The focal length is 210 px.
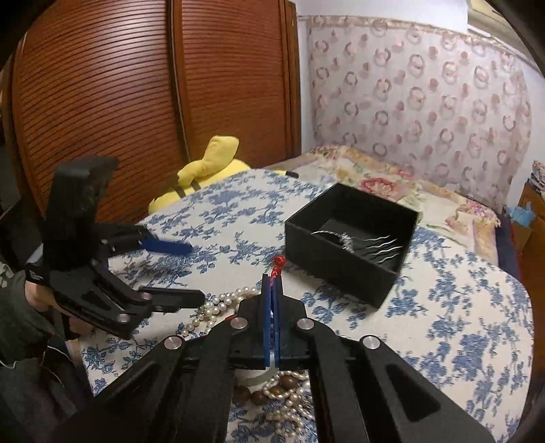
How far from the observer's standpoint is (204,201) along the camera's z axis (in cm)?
38.6

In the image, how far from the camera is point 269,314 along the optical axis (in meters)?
0.088

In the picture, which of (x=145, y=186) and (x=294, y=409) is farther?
(x=145, y=186)

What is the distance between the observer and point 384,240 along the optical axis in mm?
268

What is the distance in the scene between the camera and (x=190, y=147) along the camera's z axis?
813mm

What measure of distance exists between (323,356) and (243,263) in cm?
20.2

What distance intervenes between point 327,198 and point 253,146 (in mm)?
943

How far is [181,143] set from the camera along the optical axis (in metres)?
0.814

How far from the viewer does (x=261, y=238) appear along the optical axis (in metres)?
0.292

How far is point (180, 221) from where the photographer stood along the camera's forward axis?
13.34 inches

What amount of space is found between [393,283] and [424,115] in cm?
196.6

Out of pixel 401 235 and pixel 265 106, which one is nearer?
pixel 401 235

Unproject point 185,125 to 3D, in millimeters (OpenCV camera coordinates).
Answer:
(-361, -441, 751)

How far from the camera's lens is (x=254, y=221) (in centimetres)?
32.5

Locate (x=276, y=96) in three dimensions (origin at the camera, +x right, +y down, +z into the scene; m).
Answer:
(0.026, -0.787, 1.062)

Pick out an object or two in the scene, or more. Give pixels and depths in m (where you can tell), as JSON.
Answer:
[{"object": "yellow plush toy", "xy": [207, 167], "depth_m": 0.633}, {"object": "pearl necklace", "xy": [218, 305]}, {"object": "black open box", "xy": [351, 242], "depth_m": 0.245}, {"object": "wooden slatted wardrobe", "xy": [136, 85], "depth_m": 0.534}]

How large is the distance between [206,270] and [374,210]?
239 millimetres

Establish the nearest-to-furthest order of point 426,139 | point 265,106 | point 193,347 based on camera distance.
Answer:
point 193,347, point 265,106, point 426,139
